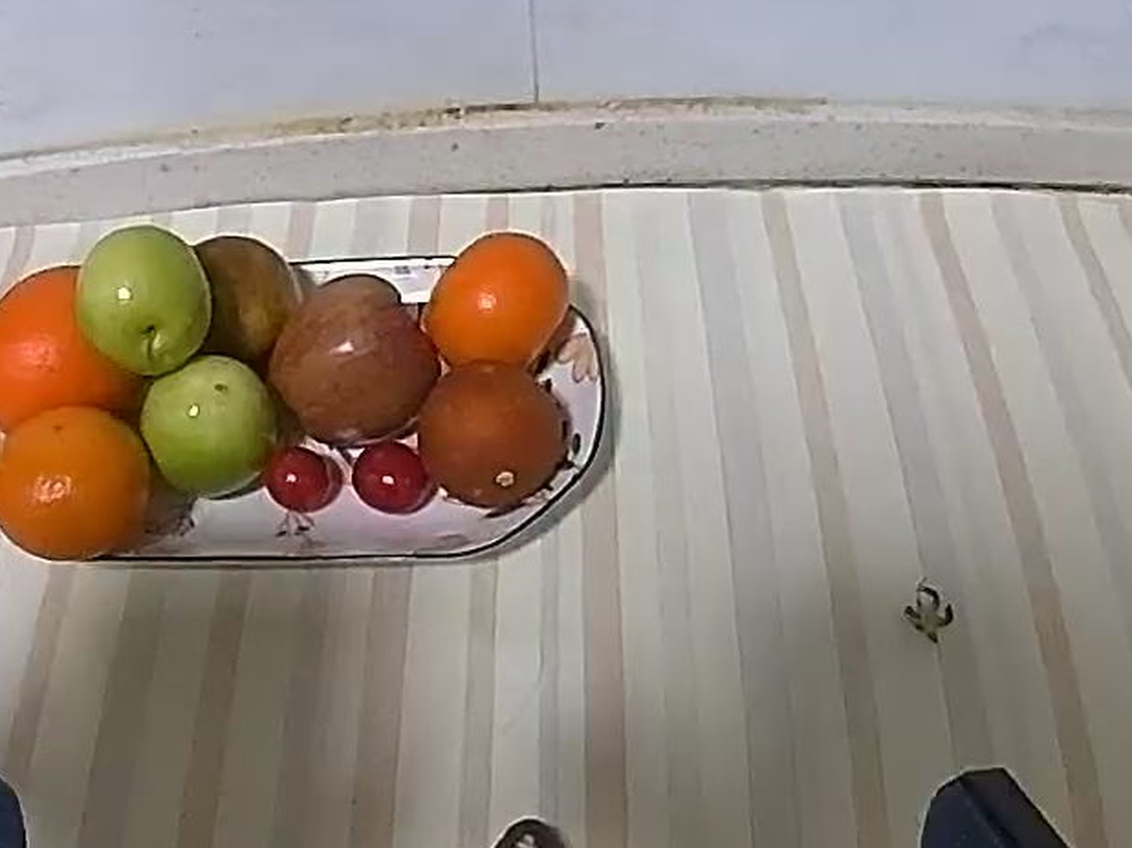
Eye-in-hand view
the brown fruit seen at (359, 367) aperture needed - 0.062 metres.
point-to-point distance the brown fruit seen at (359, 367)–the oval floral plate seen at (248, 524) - 0.083 metres.
